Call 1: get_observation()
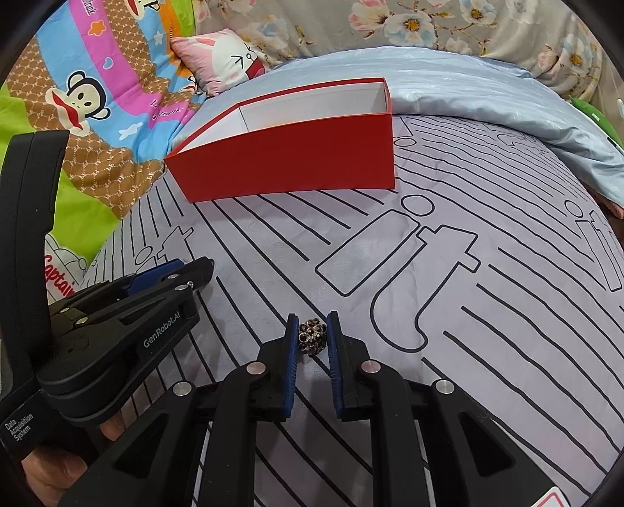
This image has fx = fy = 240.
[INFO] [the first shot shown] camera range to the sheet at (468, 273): 12.4 centimeters
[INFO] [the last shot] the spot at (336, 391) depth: 6.8 centimeters
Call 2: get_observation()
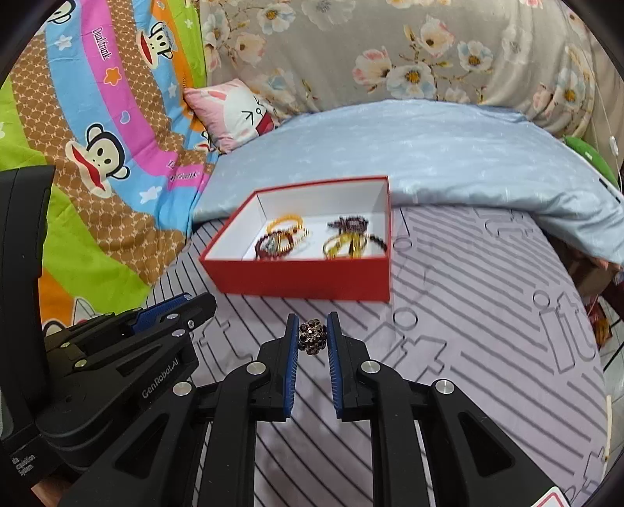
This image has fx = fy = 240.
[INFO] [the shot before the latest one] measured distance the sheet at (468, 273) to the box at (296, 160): 15.1 centimeters
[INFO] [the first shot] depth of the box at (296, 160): 18.3 centimeters
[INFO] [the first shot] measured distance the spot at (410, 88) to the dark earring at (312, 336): 36.8 centimeters
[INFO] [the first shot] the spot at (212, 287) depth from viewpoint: 16.3 centimeters
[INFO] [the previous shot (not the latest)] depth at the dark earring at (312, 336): 11.7 centimeters
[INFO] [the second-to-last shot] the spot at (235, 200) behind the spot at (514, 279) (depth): 11.7 centimeters
